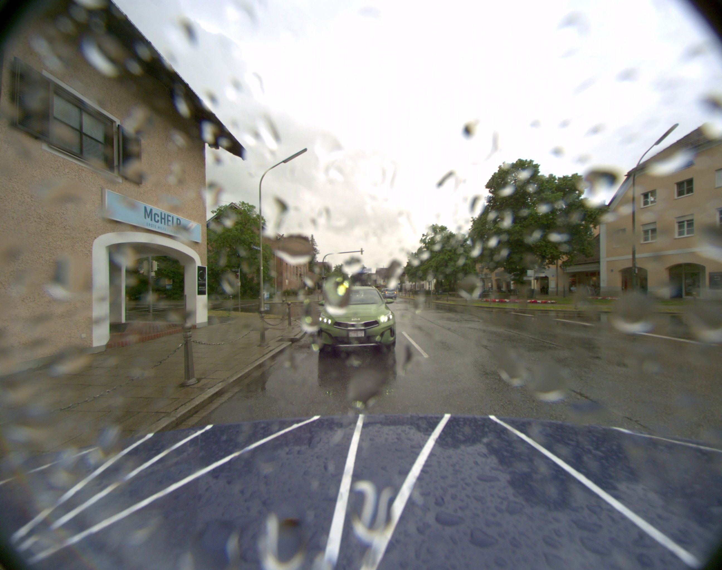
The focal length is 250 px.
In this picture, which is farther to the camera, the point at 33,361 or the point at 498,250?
the point at 498,250

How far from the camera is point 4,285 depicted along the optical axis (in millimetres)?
4001

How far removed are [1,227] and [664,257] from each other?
114 ft

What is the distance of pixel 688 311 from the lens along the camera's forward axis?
13.4 meters

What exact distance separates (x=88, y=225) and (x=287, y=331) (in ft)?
17.7

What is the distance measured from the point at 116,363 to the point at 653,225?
34519 millimetres

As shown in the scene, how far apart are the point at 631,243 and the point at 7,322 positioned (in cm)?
3588

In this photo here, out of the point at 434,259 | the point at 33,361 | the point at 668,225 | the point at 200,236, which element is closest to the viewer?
the point at 33,361

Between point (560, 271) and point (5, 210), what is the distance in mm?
40069

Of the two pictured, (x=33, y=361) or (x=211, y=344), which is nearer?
(x=33, y=361)

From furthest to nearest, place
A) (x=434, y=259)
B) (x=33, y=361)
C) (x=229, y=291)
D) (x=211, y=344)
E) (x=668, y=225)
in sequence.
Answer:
(x=434, y=259) > (x=229, y=291) > (x=668, y=225) > (x=211, y=344) > (x=33, y=361)

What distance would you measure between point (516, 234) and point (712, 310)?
1129cm

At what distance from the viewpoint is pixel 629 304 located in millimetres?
17046

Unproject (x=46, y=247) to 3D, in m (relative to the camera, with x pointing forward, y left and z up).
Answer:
(4.52, 5.62, 0.73)

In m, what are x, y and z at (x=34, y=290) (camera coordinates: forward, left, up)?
(4.34, 5.61, -0.05)

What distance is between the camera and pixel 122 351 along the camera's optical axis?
5.84 m

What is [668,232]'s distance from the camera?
67.0 ft

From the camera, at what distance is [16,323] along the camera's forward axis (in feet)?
13.5

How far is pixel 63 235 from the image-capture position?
4.78 m

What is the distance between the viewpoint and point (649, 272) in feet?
71.2

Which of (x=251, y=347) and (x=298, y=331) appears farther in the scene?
(x=298, y=331)

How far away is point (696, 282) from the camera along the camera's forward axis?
2030 cm

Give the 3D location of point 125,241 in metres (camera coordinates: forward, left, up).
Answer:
(5.95, 5.56, 1.09)
